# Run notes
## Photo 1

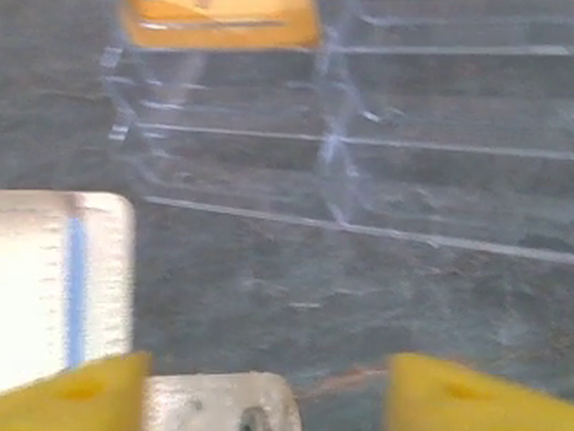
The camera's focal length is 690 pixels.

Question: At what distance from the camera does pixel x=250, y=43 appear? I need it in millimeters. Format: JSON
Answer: {"result_mm": 260}

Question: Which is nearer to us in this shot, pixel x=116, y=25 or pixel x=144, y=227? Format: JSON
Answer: {"result": "pixel x=144, y=227"}

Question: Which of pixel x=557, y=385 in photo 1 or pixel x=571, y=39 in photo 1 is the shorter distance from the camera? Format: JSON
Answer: {"result": "pixel x=557, y=385 in photo 1"}

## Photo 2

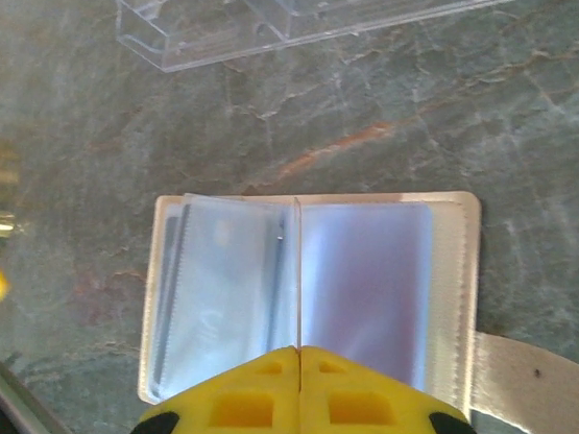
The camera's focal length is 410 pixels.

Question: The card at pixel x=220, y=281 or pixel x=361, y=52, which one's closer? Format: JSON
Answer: {"result": "pixel x=361, y=52"}

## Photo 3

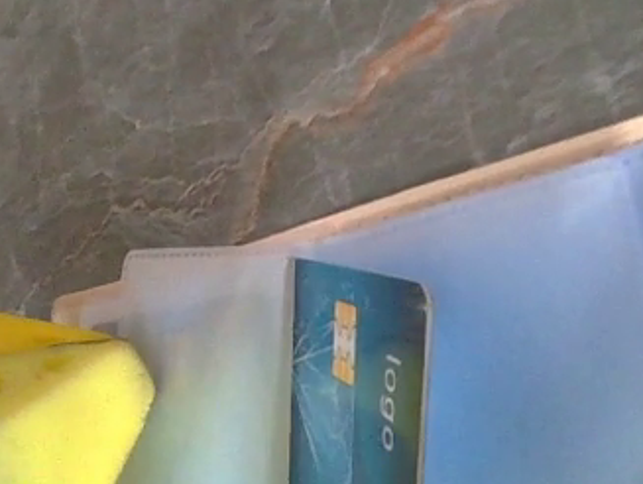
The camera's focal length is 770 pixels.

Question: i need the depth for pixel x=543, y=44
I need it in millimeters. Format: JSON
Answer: {"result_mm": 108}

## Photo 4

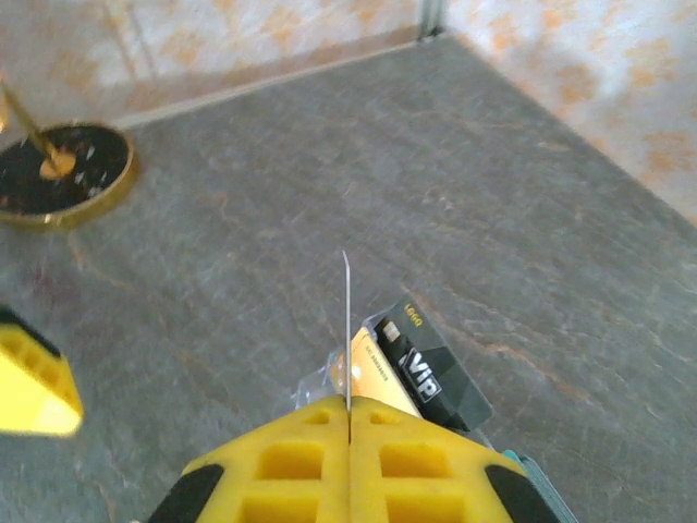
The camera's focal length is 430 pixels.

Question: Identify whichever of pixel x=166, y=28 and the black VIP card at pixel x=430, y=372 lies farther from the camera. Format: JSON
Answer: {"result": "pixel x=166, y=28"}

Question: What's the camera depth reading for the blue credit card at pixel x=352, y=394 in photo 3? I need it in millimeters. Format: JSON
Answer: {"result_mm": 106}

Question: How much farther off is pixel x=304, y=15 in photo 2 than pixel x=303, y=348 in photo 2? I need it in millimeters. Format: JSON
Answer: {"result_mm": 89}

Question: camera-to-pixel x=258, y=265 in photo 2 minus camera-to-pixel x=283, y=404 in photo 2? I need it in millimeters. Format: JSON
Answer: {"result_mm": 102}

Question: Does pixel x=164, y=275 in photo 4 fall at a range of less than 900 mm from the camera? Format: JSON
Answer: {"result": true}

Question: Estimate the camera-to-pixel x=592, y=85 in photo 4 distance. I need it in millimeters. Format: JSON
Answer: {"result_mm": 506}

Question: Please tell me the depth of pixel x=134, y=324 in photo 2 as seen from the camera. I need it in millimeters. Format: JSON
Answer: {"result_mm": 233}

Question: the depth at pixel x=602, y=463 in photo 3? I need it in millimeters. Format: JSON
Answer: {"result_mm": 94}

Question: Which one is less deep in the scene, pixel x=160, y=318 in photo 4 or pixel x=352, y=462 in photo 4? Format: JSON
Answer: {"result": "pixel x=352, y=462 in photo 4"}

